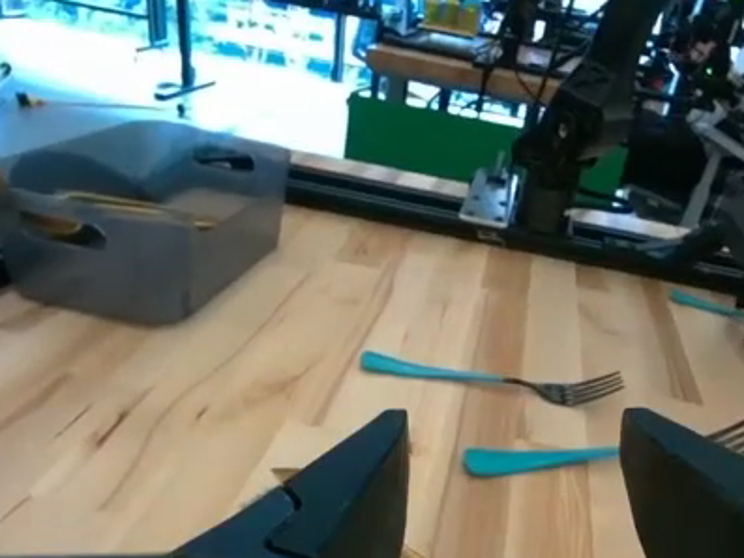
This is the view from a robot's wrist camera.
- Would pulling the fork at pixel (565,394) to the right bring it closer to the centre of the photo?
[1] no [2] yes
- 1
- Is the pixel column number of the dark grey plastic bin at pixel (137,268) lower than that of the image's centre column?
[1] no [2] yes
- 2
